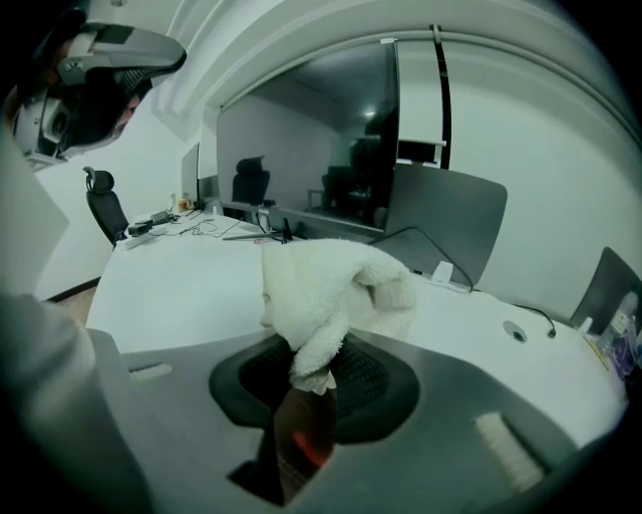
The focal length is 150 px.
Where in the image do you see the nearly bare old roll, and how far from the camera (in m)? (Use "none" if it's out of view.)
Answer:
none
is point column 331, row 201 behind the folded blue cloth depth-wise
(yes/no)
(Use "none" if it's out of view.)
Answer:
none
Point column 248, row 318 — depth, in m?
Answer:
0.193 m
What is the distance between point column 300, row 297 and the white cloth at column 326, row 282, measured point to point, in m? (Use "none" if it's out of view.)
Answer:
0.018 m
